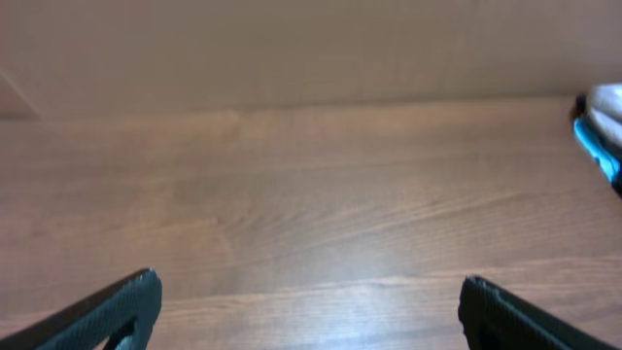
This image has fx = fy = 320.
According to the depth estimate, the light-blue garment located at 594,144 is 630 mm from the camera.
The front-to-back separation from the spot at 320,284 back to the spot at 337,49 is 130 mm.
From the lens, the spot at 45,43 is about 497 mm away.
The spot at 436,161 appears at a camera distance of 592 mm.
